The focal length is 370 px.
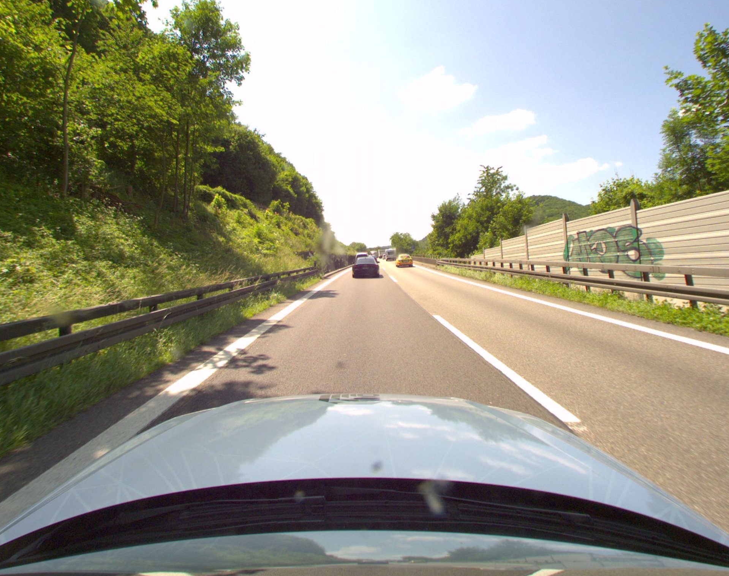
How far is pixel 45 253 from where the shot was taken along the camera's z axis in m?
9.92

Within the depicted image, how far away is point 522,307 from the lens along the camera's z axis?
35.1 ft

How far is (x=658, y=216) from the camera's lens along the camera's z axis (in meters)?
11.3

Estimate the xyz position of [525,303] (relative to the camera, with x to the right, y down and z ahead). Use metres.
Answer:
(4.81, 0.43, 11.48)

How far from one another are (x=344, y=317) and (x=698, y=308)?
780 centimetres

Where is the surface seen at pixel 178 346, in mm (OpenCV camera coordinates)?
(-2967, 912, 5812)

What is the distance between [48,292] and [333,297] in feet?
27.3

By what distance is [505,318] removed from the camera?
889 centimetres

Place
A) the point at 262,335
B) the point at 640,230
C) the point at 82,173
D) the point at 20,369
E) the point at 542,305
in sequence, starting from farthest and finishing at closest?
the point at 82,173, the point at 640,230, the point at 542,305, the point at 262,335, the point at 20,369

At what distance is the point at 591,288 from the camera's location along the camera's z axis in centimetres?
1243

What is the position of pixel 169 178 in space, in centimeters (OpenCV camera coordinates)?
(-1070, -590, 1911)

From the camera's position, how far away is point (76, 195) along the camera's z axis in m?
14.4

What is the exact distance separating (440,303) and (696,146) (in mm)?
10935

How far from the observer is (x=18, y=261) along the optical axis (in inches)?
324

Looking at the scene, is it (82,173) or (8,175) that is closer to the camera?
(8,175)

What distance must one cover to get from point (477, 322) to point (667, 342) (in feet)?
10.5

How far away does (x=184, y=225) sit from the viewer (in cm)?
1916

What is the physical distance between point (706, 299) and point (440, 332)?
18.9 feet

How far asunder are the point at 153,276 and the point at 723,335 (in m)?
14.0

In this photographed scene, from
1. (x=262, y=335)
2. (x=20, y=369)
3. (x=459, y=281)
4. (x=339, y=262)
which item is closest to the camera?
(x=20, y=369)

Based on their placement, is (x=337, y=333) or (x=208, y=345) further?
(x=337, y=333)

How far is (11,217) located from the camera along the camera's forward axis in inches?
422

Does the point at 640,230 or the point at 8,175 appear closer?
the point at 640,230
